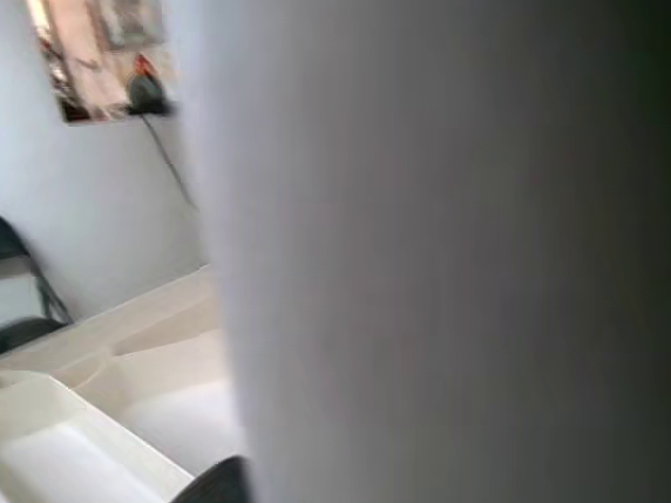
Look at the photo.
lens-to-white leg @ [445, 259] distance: 6.3 cm
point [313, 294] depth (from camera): 7.1 cm
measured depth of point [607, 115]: 5.7 cm
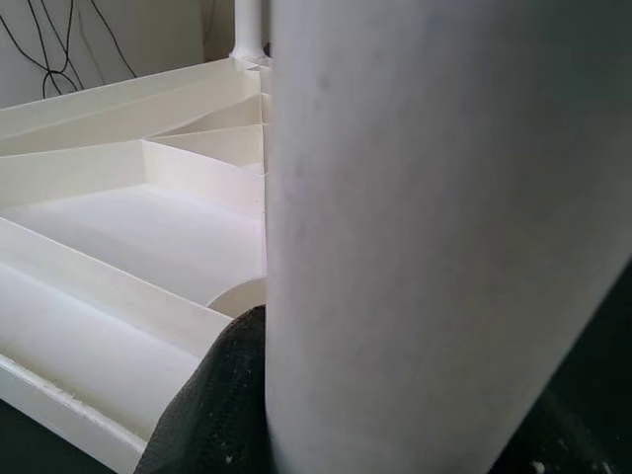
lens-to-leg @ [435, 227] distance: 5.1 cm
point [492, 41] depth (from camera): 4.2 cm
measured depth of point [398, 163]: 5.0 cm
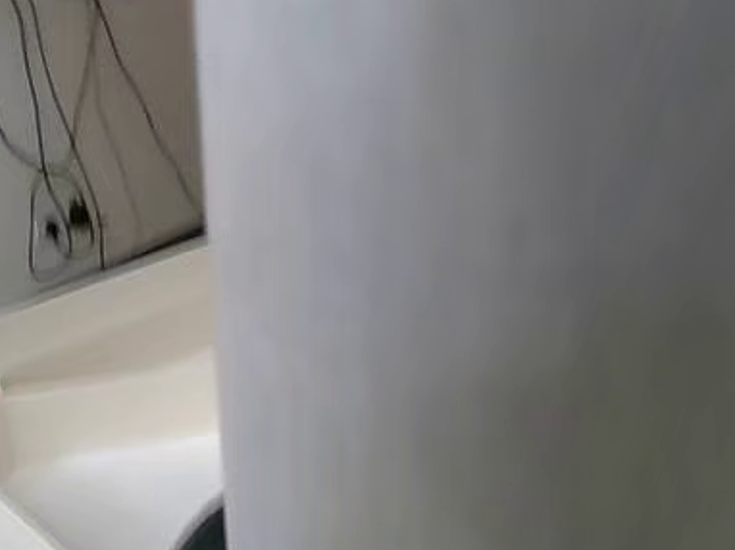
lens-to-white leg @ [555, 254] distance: 6.3 cm
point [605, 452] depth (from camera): 7.1 cm
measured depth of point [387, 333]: 6.9 cm
